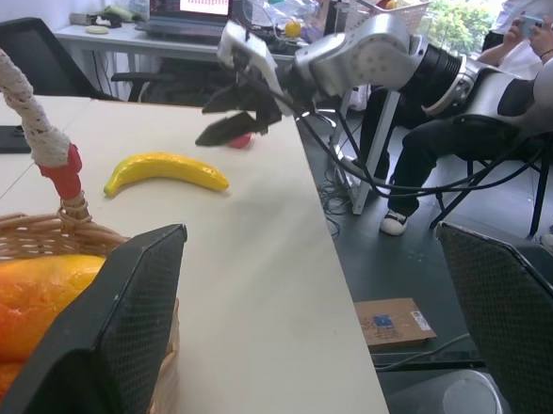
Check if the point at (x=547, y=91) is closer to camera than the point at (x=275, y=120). Yes.
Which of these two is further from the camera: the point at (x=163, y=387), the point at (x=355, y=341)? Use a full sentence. Between the point at (x=355, y=341) and the point at (x=163, y=387), the one that lies farther from the camera is the point at (x=355, y=341).
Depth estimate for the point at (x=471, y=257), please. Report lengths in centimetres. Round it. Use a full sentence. The range from the camera to the point at (x=471, y=257) is 9 centimeters.
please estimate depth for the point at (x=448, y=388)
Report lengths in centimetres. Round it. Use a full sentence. The point at (x=448, y=388) is at a depth of 39 centimeters.
